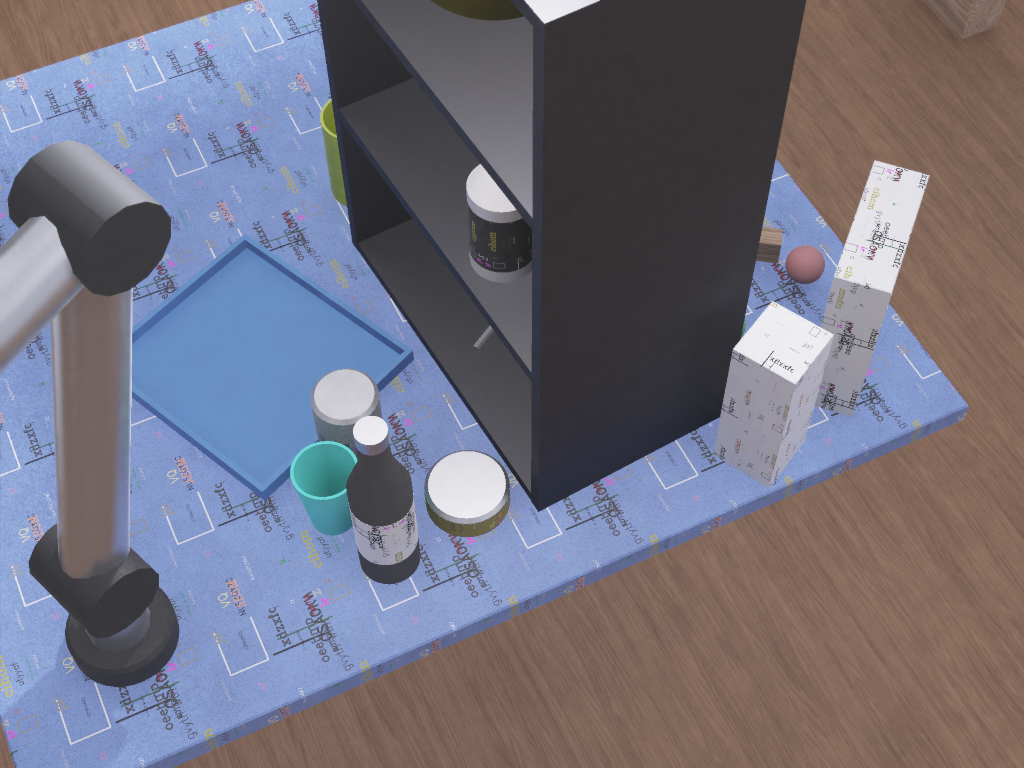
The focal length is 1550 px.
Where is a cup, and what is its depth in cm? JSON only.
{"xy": [324, 479], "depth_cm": 153.6}
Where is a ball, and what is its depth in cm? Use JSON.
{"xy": [805, 264], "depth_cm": 167.9}
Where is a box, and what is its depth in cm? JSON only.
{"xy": [867, 280], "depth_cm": 144.5}
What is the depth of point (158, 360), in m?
1.656
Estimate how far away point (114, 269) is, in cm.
107.6
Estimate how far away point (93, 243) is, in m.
1.043
